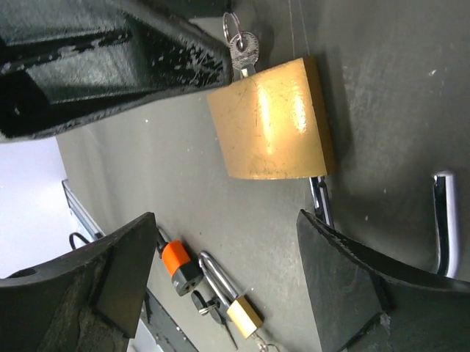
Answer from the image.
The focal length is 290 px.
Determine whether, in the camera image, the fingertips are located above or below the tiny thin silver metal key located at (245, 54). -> below
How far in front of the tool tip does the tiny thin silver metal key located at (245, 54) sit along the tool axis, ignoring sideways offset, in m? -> 0.06m
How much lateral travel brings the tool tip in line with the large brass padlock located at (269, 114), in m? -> right: 0.02m
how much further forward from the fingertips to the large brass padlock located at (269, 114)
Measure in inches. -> 1in
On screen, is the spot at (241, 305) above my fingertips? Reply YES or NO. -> NO
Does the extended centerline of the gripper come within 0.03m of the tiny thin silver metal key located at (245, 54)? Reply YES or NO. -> NO
